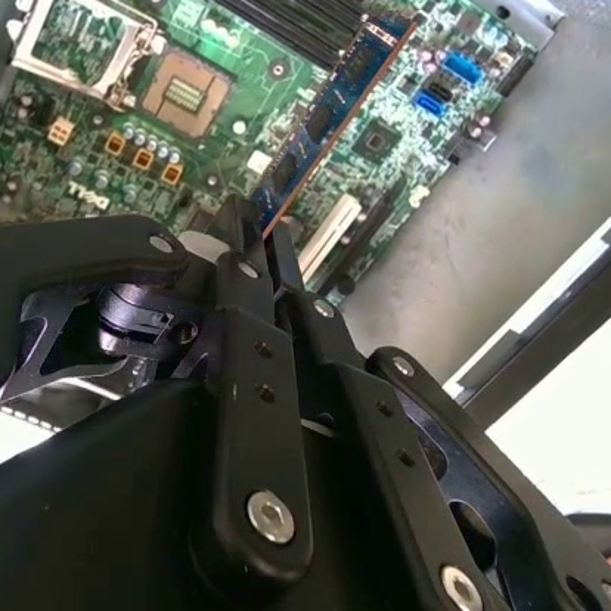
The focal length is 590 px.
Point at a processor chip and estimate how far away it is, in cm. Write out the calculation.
Pixel: (186, 95)
Endpoints: (155, 75), (218, 111)
Apparent size = sqrt((218 - 155)**2 + (111 - 75)**2) = 73 px
Physical size ~ 4.0 cm
Distance from the camera = focal length * physical size / apparent size = 590 * 4.0 / 73 = 32.3 cm
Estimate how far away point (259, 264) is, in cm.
13.4
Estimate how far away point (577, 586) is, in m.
0.08
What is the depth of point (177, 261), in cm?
11.4
